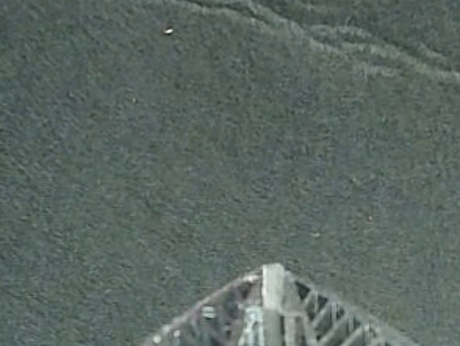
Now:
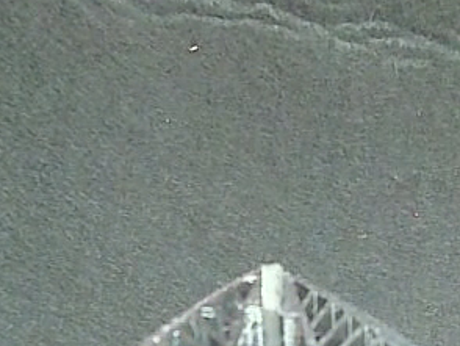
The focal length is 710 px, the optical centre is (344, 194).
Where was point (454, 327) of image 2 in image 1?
hidden
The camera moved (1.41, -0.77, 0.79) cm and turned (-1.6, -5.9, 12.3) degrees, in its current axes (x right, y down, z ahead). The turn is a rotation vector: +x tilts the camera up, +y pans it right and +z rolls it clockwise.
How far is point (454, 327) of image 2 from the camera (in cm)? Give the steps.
Match in image 1: hidden, so can't triangulate
Depth ≈ 29.9 cm
